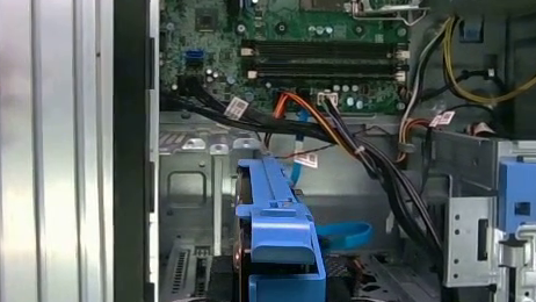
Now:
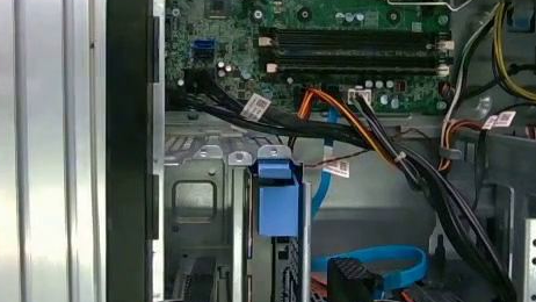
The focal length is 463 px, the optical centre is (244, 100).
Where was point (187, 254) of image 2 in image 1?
[180, 235]
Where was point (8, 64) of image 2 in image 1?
[26, 71]
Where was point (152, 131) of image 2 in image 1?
[149, 127]
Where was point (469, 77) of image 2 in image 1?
[425, 81]
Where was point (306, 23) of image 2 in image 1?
[283, 36]
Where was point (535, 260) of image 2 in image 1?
[457, 231]
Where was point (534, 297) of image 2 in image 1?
[456, 261]
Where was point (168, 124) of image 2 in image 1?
[164, 123]
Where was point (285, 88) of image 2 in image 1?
[265, 92]
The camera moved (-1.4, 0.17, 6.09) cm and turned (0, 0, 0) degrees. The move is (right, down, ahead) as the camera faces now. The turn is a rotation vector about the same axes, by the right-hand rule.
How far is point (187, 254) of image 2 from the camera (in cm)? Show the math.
In image 1: (180, 235)
Lens distortion: small
Without the rotation = (180, 235) rotated by (0, 0, 0) degrees = (180, 235)
Disparity in y = 235 - 254 = -19 px
Pixels from centre = 235 - 100 = 135 px
Depth = (focal length * move down - pixels from centre * move ahead) / disparity = (463 * 0.17 - 135 * 6.09) / (-19) = (78.71 - 822.15) / (-19) = -743.44 / (-19) = 39.1 cm
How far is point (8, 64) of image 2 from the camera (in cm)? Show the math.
In image 1: (26, 71)
Lens distortion: small
Without the rotation = (26, 71) rotated by (0, 0, 0) degrees = (26, 71)
Disparity in x = 26 - 8 = 18 px
Pixels from centre = 26 - 244 = -218 px
Depth = (focal length * move right - pixels from centre * move ahead) / disparity = (463 * (-1.4) - (-218) * 6.09) / 18 = (-648.2 - (-1327.62)) / 18 = 679.42 / 18 = 37.7 cm
